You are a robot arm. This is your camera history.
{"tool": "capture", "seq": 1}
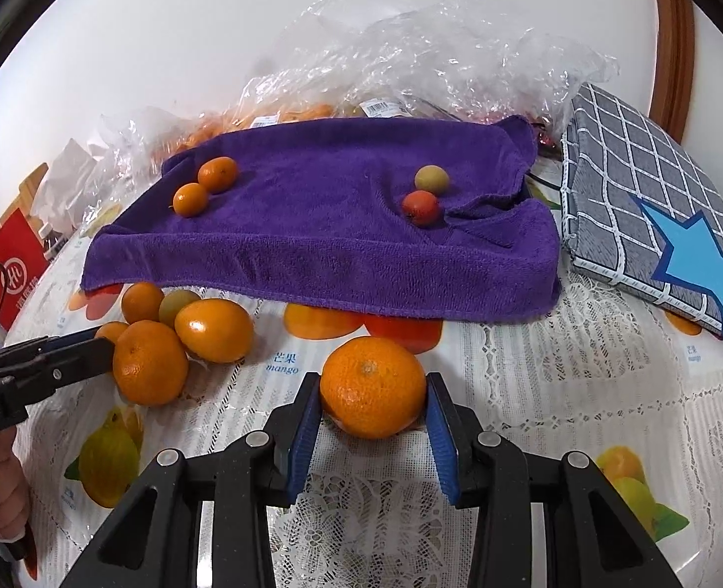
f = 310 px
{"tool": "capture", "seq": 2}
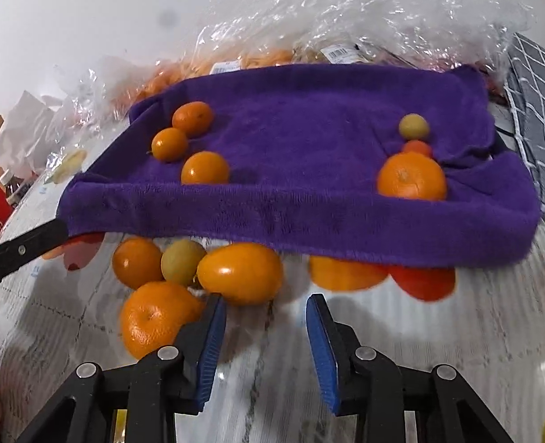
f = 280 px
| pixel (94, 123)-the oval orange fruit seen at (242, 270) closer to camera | the oval orange fruit seen at (242, 270) |
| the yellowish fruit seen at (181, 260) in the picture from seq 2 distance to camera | 5.3 in |
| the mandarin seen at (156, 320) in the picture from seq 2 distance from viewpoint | 4.0 in |
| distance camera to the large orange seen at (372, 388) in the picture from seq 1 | 4.0 in |
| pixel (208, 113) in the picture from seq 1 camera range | 15.3 in |
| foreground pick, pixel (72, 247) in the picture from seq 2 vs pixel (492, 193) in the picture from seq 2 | pixel (492, 193) in the picture from seq 2 |
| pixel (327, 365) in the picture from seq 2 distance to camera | 2.9 in |
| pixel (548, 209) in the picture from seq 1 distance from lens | 5.7 in |
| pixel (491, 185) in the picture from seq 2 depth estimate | 5.5 in |
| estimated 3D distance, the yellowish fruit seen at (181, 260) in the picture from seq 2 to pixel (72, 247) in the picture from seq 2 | 5.5 in |
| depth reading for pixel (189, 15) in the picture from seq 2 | 14.3 in |
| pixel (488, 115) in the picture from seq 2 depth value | 6.2 in |
